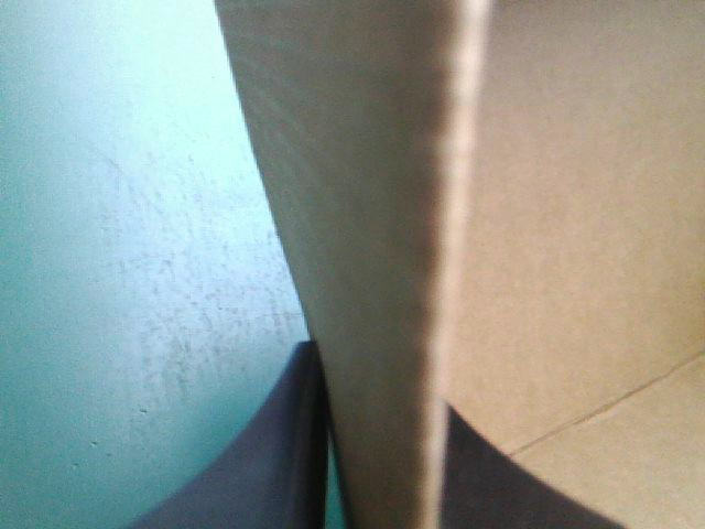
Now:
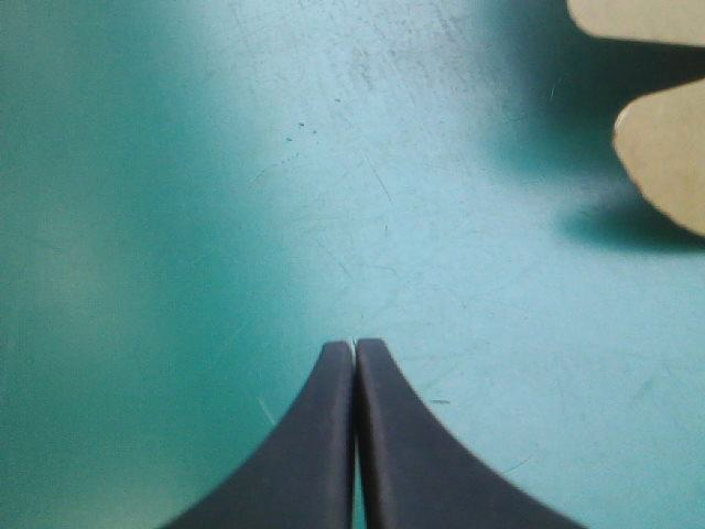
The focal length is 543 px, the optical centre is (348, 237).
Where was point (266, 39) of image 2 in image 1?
[69, 318]
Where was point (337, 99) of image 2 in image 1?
[143, 412]
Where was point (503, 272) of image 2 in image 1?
out of view
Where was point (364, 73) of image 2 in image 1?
[178, 377]
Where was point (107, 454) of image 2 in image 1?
out of view
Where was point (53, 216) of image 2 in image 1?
out of view
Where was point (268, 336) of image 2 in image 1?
out of view
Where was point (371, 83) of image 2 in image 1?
[184, 392]
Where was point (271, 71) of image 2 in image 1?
[69, 366]
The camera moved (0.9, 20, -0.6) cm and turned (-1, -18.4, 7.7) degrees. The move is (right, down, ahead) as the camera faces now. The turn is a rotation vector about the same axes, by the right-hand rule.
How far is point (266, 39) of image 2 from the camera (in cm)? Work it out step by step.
Match in image 1: (69, 318)
Lens distortion: small
Without the rotation = (69, 318) rotated by (1, 18.4, -7.7) degrees = (275, 323)
Shift in y = 323 − 39 = 284 px
Pixels from centre = 323 − 237 = 86 px
Depth = (focal length × move down − pixels from centre × move ahead) ÷ shift = (543 × 20 − 86 × (-0.6)) ÷ 284 = (10860 − (-51.6)) ÷ 284 = 10911.6 ÷ 284 = 38.4 cm
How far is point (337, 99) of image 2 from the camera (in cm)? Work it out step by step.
Match in image 1: (143, 412)
Lens distortion: small
Without the rotation = (143, 412) rotated by (1, 18.4, -7.7) degrees = (349, 405)
Shift in y = 405 − 99 = 306 px
Pixels from centre = 405 − 237 = 168 px
Depth = (focal length × move down − pixels from centre × move ahead) ÷ shift = (543 × 20 − 168 × (-0.6)) ÷ 306 = (10860 − (-100.8)) ÷ 306 = 10960.8 ÷ 306 = 35.8 cm
